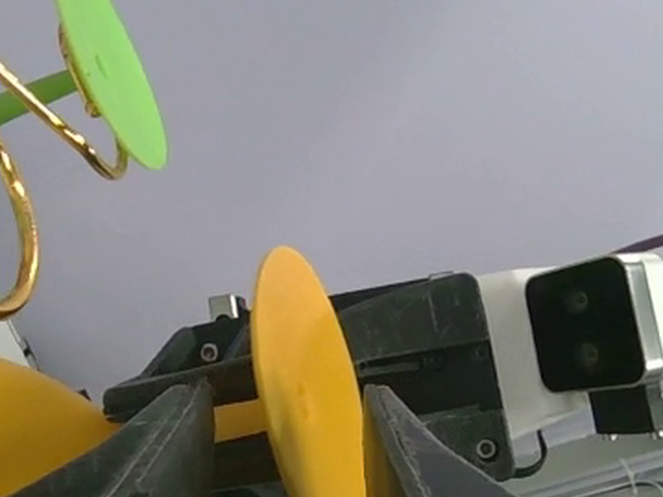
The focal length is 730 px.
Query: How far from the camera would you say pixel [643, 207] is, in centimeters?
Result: That's 85.7 centimeters.
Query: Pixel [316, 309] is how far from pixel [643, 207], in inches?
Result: Somewhere around 30.4 inches.
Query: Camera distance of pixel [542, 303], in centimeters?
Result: It's about 25.3 centimeters away.
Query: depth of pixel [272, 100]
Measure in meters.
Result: Roughly 0.786 meters from the viewpoint.
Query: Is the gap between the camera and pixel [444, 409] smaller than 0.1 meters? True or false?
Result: False
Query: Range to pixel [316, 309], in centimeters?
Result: 18.2 centimeters from the camera.
